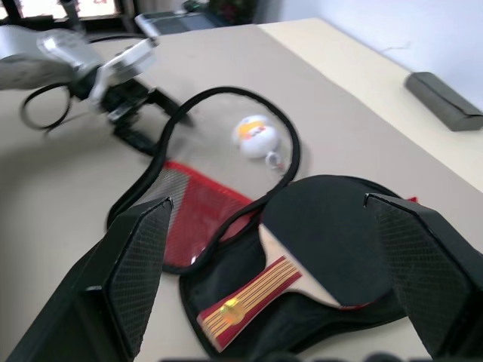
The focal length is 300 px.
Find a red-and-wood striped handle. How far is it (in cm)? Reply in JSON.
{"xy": [223, 320], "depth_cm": 23.9}
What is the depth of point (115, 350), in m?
0.07
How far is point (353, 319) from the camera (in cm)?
26.5
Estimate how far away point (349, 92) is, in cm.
55.5
